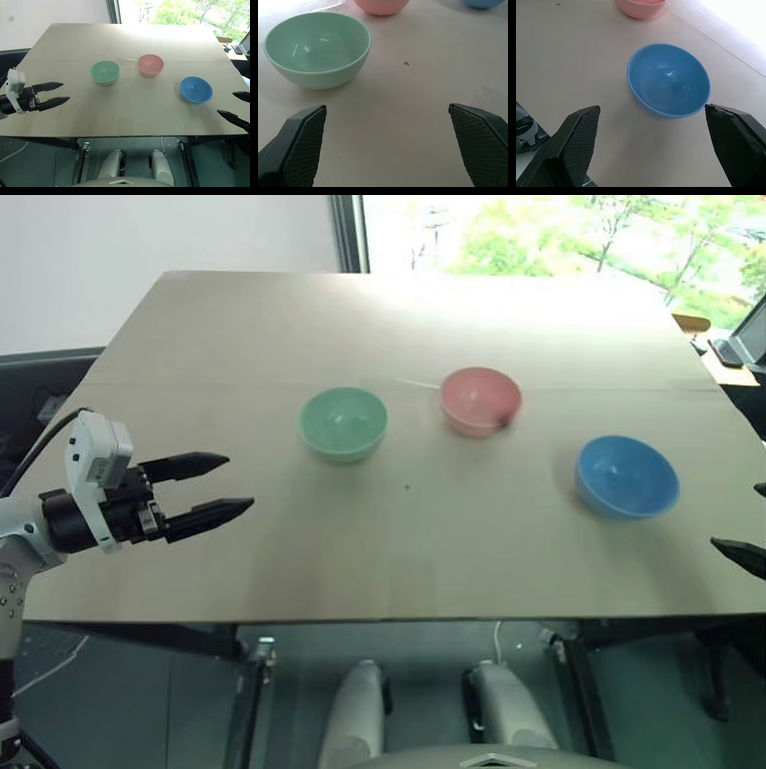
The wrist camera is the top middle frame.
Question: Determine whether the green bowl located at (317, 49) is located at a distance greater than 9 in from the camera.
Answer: Yes.

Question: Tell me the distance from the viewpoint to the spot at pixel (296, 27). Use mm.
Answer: 267 mm.

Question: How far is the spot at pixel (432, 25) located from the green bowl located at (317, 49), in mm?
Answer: 225 mm.

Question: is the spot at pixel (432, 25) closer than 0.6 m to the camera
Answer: Yes.

